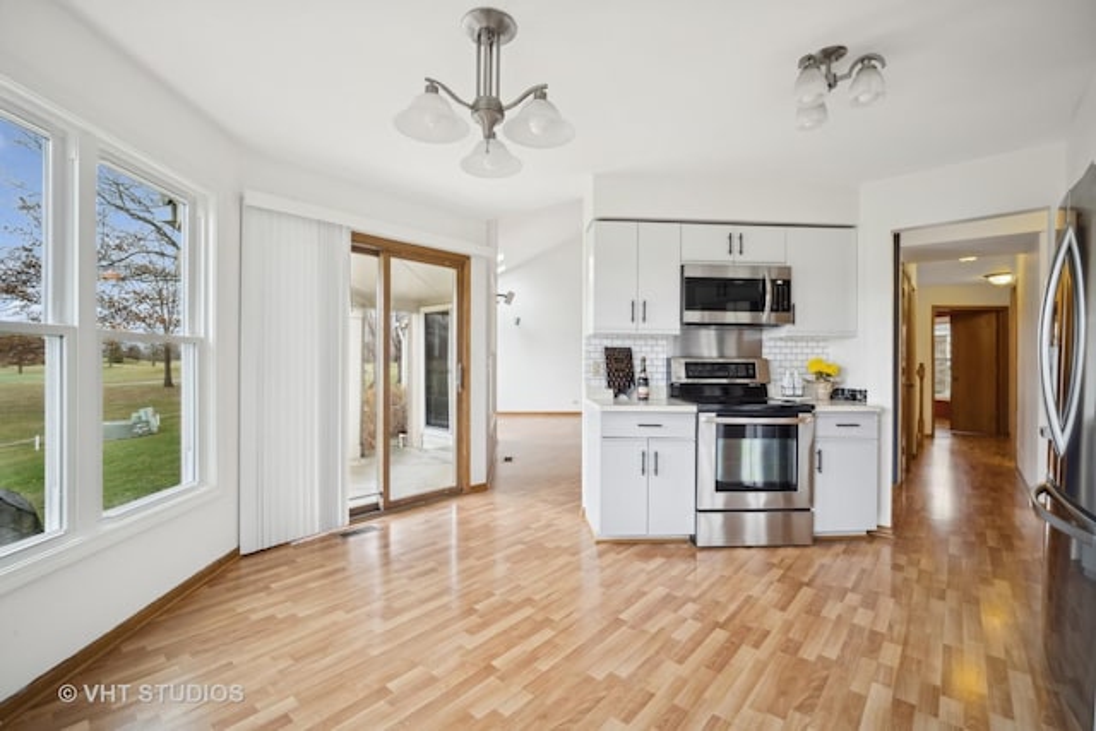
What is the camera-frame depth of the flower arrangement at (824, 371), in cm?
347.5
